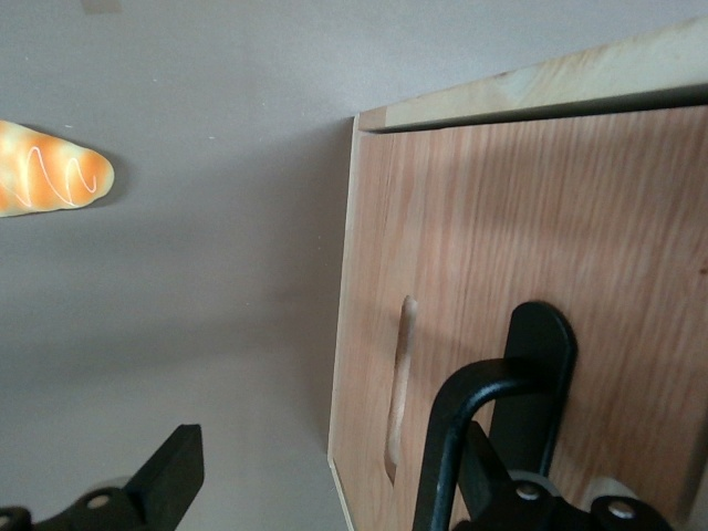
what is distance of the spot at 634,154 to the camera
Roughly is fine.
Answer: 4 inches
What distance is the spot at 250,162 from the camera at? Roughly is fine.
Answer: 13 inches
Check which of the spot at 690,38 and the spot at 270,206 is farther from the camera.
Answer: The spot at 270,206
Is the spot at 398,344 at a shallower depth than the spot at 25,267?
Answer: Yes
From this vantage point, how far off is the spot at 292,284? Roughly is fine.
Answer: 15 inches
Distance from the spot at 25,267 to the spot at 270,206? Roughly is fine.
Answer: 7 inches
